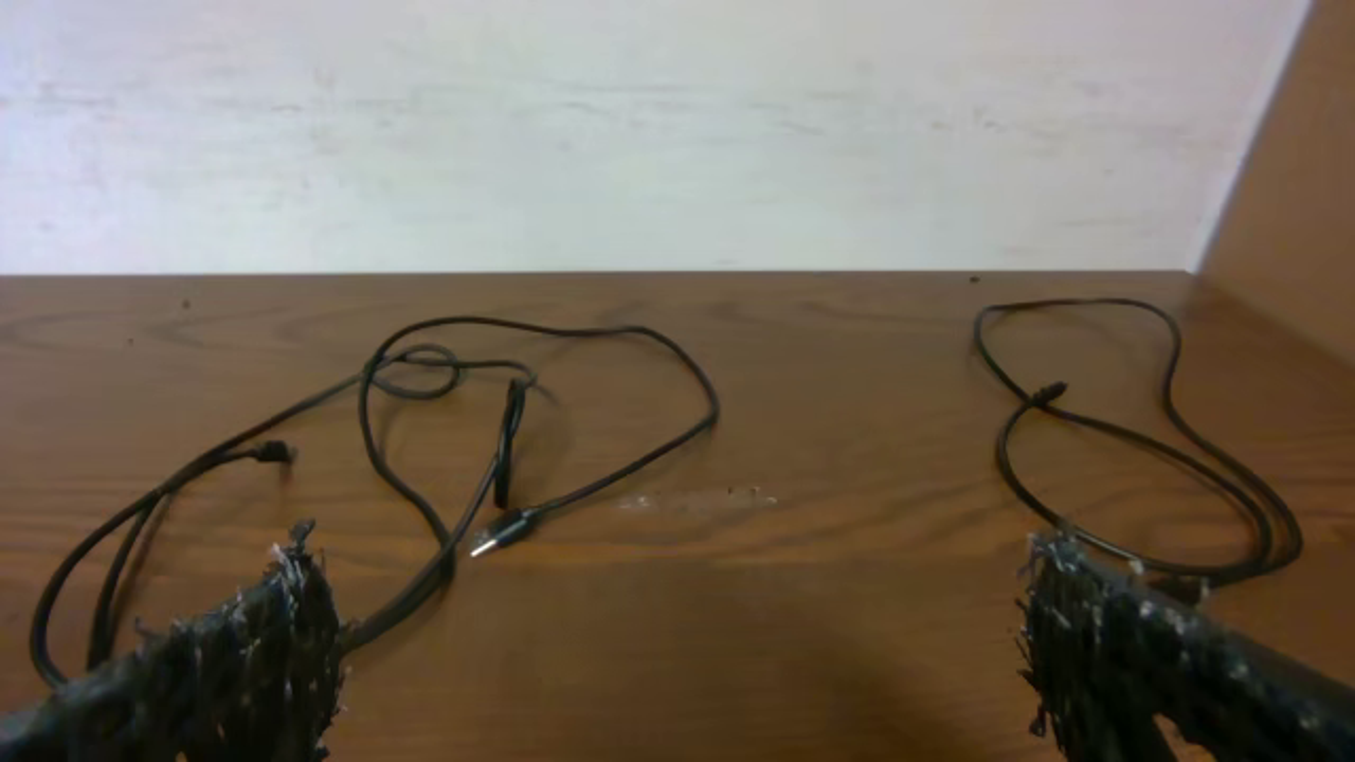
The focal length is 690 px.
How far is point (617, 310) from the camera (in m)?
0.55
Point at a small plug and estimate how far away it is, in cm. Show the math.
Location: (511, 528)
Edge pixels: (473, 545), (535, 514)
Apparent size = sqrt((535 - 473)^2 + (545 - 514)^2) = 69 px
Real size ≈ 3.3 cm
Distance from the camera = focal length * real size / apparent size = 690 * 3.3 / 69 = 33.0 cm
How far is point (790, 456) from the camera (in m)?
0.40
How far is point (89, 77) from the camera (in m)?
0.51
